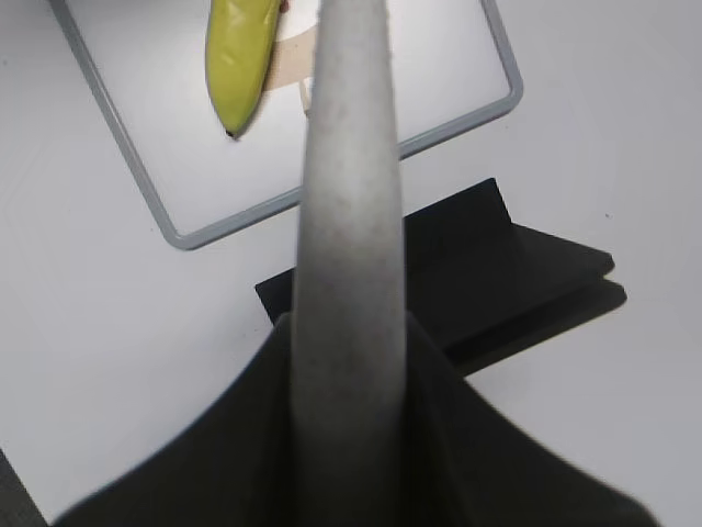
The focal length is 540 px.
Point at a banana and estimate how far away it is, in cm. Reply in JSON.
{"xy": [242, 24], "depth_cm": 26.2}
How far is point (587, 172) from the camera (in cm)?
32.0
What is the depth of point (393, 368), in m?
0.09
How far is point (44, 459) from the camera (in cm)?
33.7
